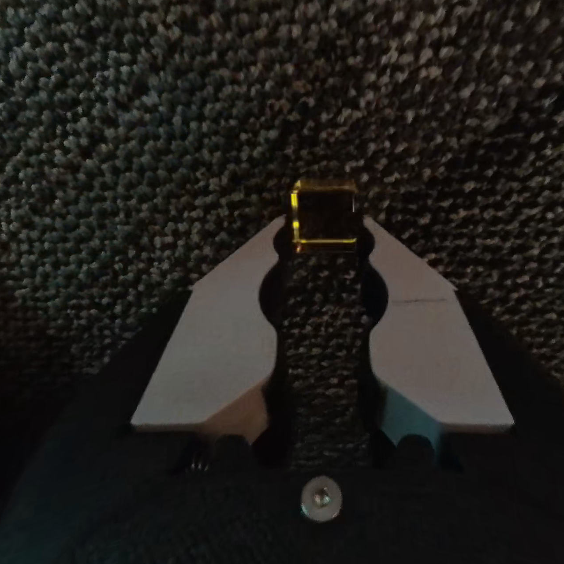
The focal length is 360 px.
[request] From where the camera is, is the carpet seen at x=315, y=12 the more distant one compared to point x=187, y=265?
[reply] No.
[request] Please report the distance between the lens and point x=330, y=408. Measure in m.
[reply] About 0.196 m.
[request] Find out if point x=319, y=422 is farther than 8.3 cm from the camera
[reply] Yes.
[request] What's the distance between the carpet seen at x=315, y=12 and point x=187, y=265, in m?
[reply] I'd say 0.121 m.
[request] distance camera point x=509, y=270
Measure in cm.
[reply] Roughly 14.4 cm from the viewpoint.
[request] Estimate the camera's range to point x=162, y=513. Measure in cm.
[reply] 5.4 cm from the camera.
